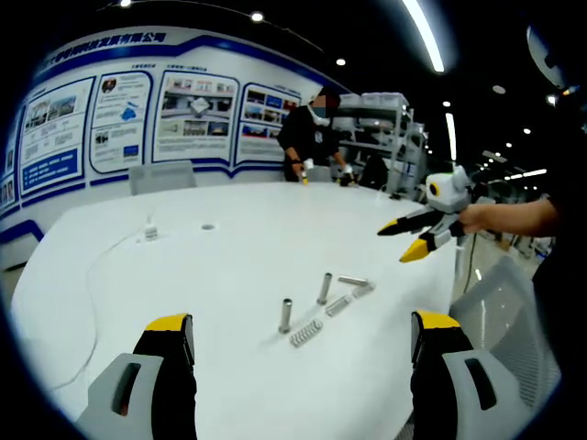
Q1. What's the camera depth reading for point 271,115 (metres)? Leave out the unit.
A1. 2.258

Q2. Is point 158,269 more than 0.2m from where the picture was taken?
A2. yes

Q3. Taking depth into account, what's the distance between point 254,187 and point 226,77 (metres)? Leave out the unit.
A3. 1.681

